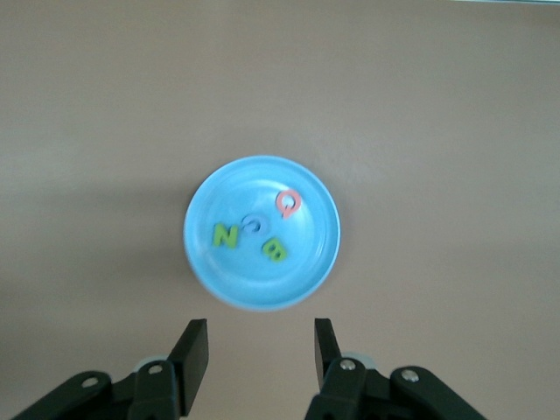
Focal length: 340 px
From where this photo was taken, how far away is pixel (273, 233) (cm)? Approximately 44.9 cm.
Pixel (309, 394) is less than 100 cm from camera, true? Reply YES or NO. YES.
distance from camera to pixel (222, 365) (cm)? Looks like 46.4 cm.
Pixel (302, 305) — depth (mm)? Looks like 462 mm.
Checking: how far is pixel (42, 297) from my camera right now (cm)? 44.9 cm, roughly.
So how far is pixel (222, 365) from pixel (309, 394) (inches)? About 5.0 in, straight-line.
